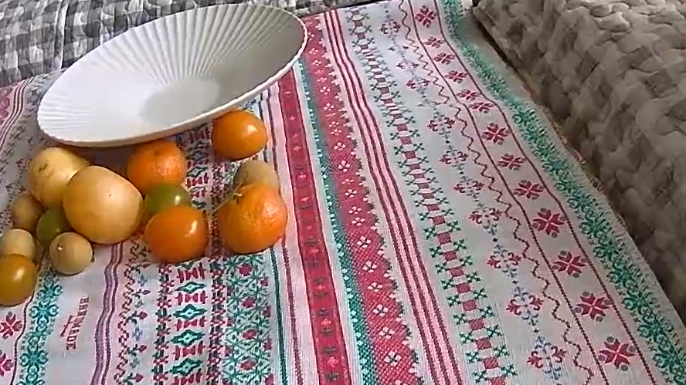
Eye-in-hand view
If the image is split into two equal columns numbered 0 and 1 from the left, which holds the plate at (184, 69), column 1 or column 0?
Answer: column 0
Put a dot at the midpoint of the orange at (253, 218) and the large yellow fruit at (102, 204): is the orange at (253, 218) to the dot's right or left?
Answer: right
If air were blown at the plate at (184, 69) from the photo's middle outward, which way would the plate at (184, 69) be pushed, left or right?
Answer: left
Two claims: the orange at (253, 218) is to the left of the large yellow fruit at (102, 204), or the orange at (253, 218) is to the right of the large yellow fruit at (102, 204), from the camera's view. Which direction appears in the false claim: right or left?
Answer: left
